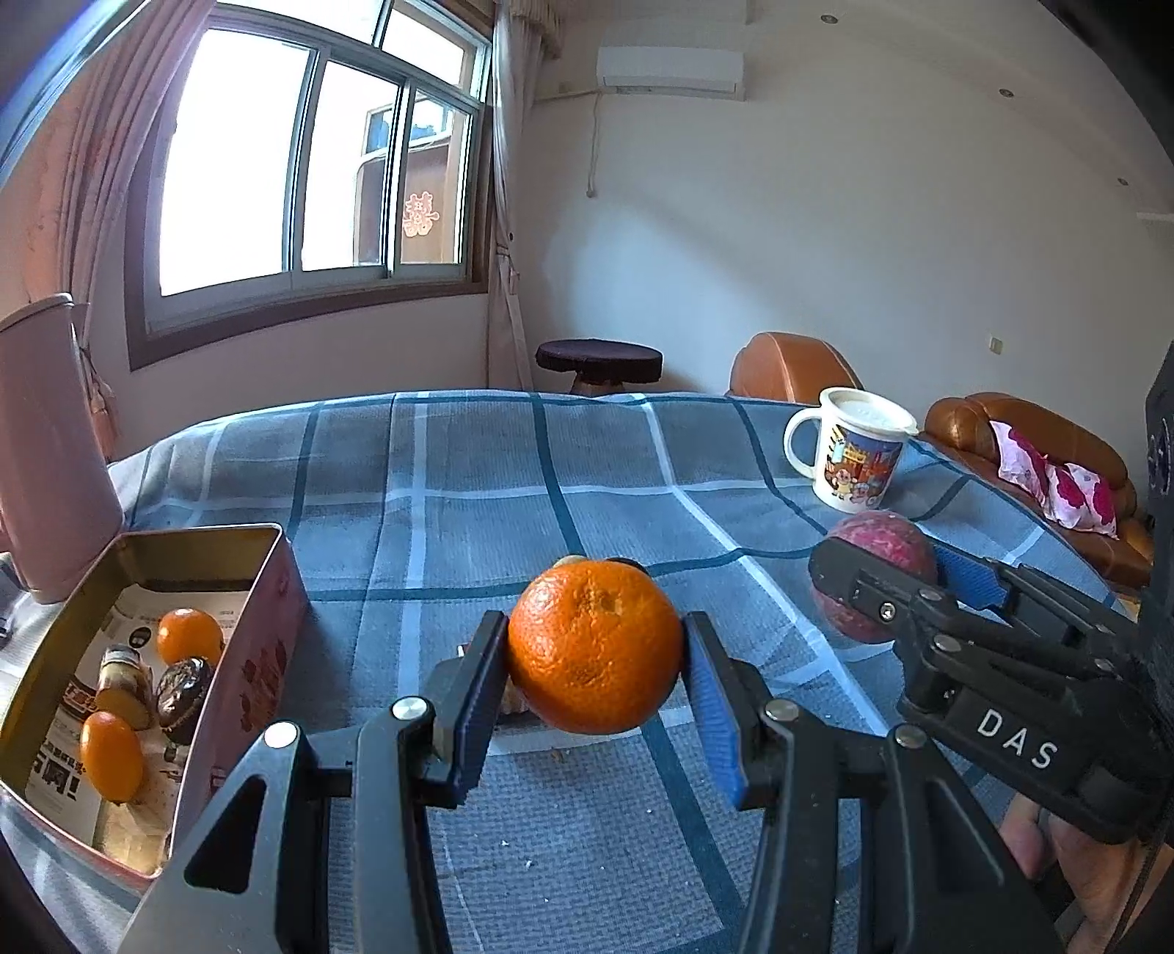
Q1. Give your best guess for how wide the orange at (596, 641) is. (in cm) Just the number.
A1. 4.3

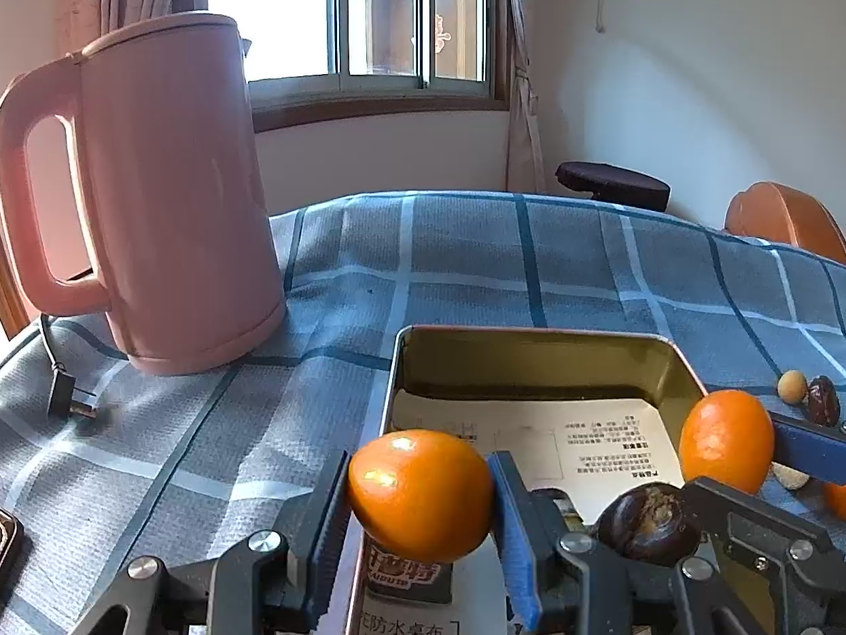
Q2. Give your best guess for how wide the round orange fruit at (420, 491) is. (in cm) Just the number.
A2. 3.6

